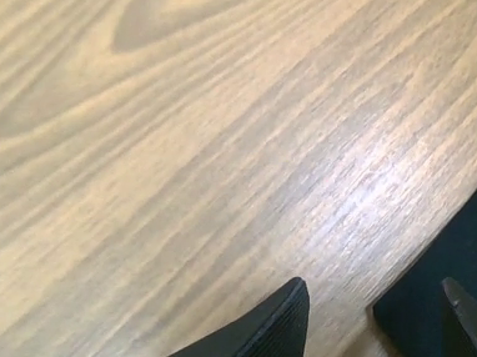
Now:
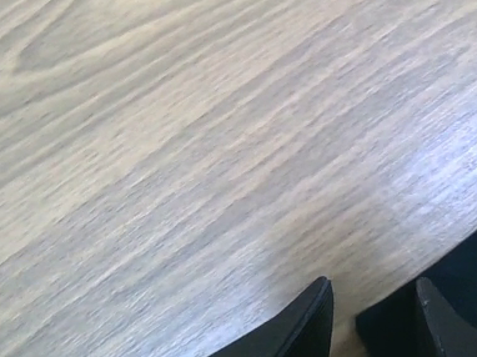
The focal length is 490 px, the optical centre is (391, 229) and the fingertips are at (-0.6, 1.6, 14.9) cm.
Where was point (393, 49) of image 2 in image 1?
[353, 82]
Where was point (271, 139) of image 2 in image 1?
[262, 170]
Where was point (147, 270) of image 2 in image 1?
[163, 311]
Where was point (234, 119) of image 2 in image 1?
[224, 157]
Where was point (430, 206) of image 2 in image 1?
[409, 208]
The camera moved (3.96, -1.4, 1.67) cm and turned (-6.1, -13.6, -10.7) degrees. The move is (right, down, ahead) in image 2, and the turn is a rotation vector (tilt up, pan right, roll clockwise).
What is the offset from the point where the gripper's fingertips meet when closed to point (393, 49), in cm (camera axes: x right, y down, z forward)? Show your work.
In image 1: (353, 82)
Lens distortion: small
Corrected for the turn = (353, 82) rotated by (6.1, 13.6, 10.7) degrees = (505, 26)
Shift in x = 505 - 393 = 112 px
Pixels from centre = 505 - 391 = 114 px
Depth = (focal length × move right - pixels from centre × move ahead) / shift = (490 × 3.96 - 114 × 1.67) / 112 = (1940.4 - 190.38) / 112 = 1750.02 / 112 = 15.6 cm
Right of the camera = (x - centre x) × depth / focal length = (393 - 391) × 15.6 / 490 = 0.1 cm
Down from the camera = (y - centre y) × depth / focal length = (49 - 229) × 15.6 / 490 = -5.7 cm
From the fingertips = (right, down, depth) - fingertips = (0.1, -5.7, 15.6) - (-0.6, 1.6, 14.9) = (0.7, -7.3, 0.7) cm
Is that point where the fingertips would close? no
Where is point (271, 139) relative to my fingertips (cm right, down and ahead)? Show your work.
In image 1: (262, 170)
Lens distortion: small
Corrected for the turn = (262, 170) rotated by (6.1, 13.6, 10.7) degrees = (397, 107)
Shift in x = 397 - 271 = 126 px
Pixels from centre = 397 - 391 = 6 px
Depth = (focal length × move right - pixels from centre × move ahead) / shift = (490 × 3.96 - 6 × 1.67) / 126 = (1940.4 - 10.02) / 126 = 1930.38 / 126 = 15.3 cm
Right of the camera = (x - centre x) × depth / focal length = (271 - 391) × 15.3 / 490 = -3.7 cm
Down from the camera = (y - centre y) × depth / focal length = (139 - 229) × 15.3 / 490 = -2.8 cm
From the fingertips = (right, down, depth) - fingertips = (-3.7, -2.8, 15.3) - (-0.6, 1.6, 14.9) = (-3.1, -4.4, 0.4) cm
Is that point where the fingertips would close? no
